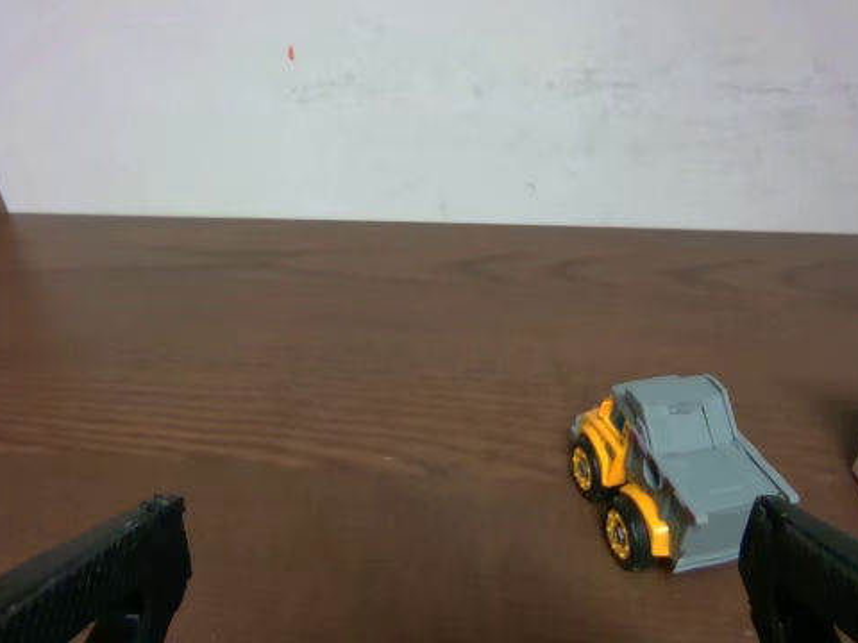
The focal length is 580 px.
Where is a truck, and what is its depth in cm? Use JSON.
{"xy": [676, 475], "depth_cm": 24.1}
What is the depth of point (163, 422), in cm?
36.3
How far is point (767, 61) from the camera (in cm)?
50.8
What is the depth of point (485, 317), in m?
0.463
